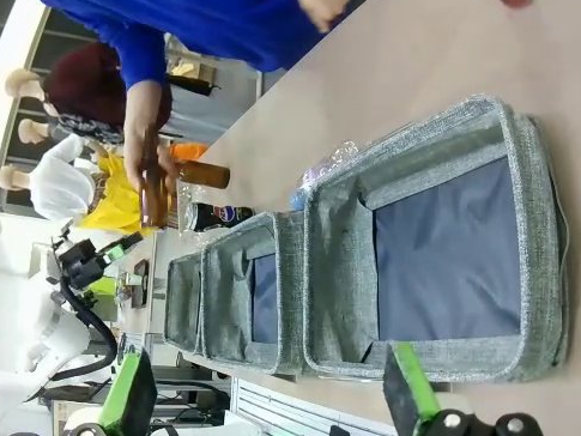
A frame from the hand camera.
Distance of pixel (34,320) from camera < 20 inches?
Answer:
No
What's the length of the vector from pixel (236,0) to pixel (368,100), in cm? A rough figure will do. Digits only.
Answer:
29
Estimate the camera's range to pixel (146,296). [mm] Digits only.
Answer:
2379
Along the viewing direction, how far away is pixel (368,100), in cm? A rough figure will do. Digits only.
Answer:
59
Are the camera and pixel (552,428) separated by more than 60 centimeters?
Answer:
No
